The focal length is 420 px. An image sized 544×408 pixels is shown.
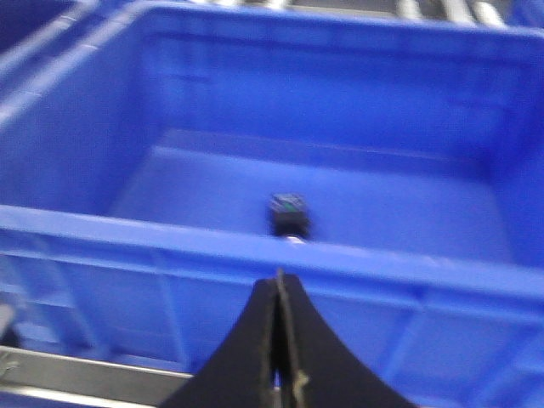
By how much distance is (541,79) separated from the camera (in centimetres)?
40.0

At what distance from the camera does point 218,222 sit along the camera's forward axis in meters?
0.430

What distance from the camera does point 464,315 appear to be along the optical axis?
0.697ft

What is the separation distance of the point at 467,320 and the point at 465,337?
1.8cm

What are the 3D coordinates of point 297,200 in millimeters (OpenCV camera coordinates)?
(29, 6, 422)

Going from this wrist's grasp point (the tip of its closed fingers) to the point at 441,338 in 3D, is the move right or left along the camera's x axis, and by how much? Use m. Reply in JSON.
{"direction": "right", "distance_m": 0.092}

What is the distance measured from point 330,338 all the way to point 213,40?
0.430m

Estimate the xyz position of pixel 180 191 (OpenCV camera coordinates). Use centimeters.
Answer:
(-9.7, -0.3, 45.9)

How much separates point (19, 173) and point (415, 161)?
0.410 meters

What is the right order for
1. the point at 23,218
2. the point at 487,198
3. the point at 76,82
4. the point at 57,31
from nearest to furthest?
the point at 23,218 < the point at 76,82 < the point at 57,31 < the point at 487,198

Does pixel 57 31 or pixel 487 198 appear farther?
pixel 487 198

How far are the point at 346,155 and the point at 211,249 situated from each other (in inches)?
13.54

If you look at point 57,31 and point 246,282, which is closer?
point 246,282

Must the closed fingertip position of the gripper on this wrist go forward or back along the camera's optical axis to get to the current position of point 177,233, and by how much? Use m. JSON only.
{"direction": "forward", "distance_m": 0.089}

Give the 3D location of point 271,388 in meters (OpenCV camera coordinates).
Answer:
(0.000, 0.032, 0.068)

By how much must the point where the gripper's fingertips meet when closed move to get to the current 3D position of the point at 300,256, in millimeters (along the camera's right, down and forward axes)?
(12, -3, 80)

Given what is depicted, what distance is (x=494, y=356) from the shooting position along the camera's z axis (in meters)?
0.240

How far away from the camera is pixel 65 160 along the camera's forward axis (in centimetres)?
34.6

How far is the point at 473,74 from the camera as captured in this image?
1.436 feet

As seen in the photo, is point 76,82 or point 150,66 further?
point 150,66

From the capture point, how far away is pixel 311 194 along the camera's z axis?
0.462 m

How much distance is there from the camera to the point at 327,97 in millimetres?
480

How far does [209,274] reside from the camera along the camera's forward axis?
0.221 meters

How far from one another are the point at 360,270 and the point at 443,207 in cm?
29.5

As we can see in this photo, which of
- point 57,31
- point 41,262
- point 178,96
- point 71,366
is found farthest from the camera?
point 178,96

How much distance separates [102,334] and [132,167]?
218 millimetres

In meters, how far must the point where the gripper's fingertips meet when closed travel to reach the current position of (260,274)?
0.103
